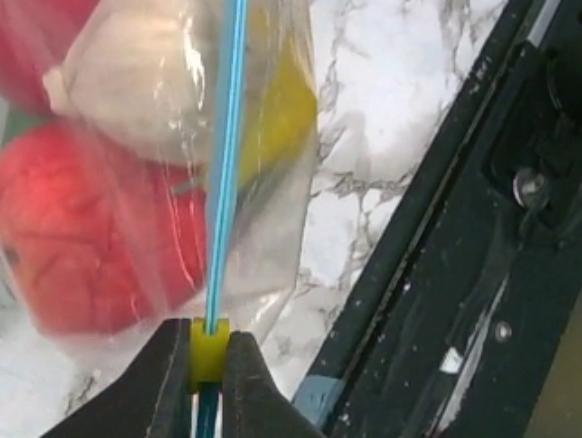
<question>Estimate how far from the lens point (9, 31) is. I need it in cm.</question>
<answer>Maybe 16.8 centimeters.</answer>
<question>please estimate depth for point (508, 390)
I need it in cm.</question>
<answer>Around 45.4 centimeters.</answer>
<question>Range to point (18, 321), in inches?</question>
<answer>Depth: 12.8 inches.</answer>
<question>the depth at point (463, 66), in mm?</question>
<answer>Approximately 484 millimeters.</answer>
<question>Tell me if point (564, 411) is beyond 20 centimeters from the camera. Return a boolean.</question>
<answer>True</answer>
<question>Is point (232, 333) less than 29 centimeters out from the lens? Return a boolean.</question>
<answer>True</answer>
